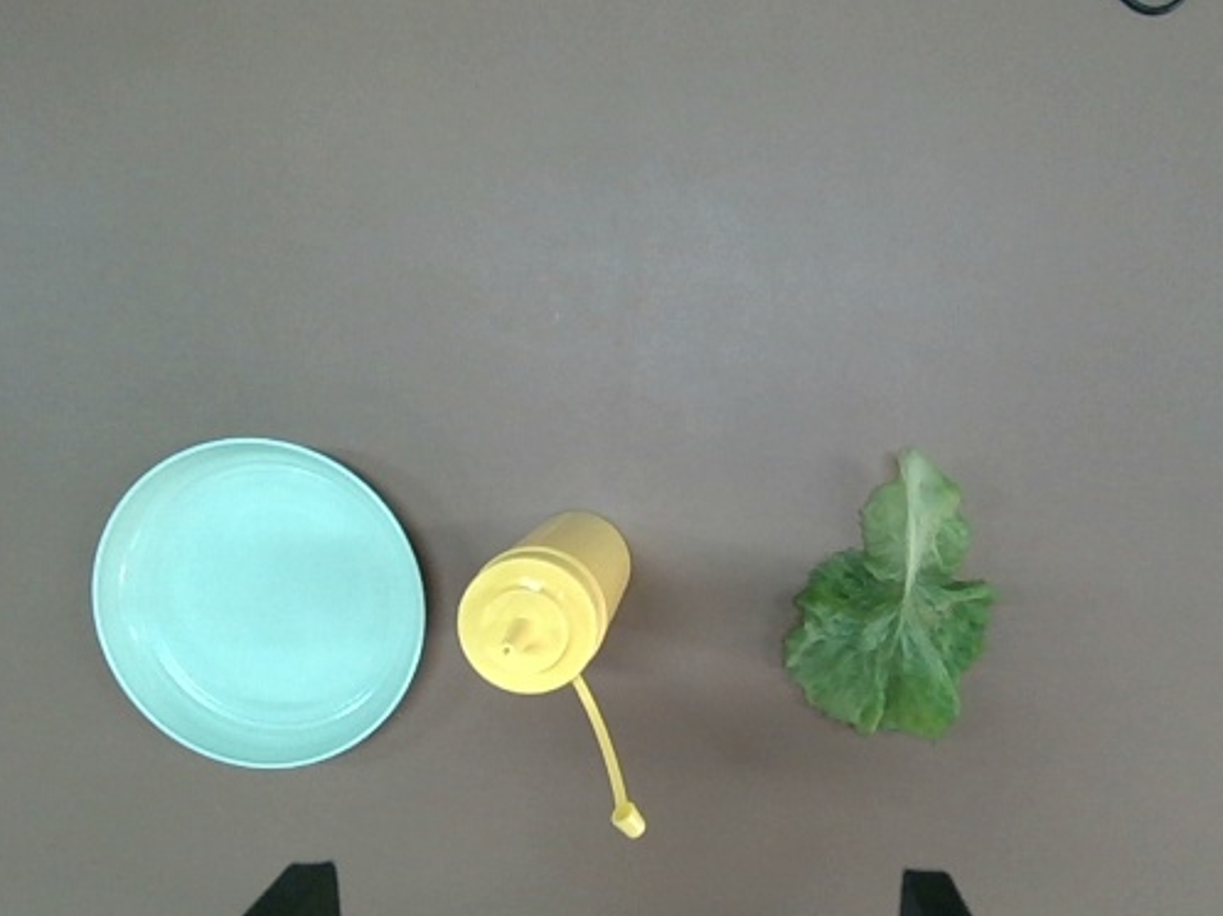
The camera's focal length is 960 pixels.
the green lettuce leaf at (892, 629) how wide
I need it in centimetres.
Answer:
10.4cm
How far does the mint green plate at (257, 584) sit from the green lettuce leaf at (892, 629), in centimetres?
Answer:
38.1cm
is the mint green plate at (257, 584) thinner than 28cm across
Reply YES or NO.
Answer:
YES
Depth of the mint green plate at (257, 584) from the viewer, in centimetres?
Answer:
57.3cm
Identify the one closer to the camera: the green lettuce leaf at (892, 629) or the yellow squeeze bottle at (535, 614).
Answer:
the yellow squeeze bottle
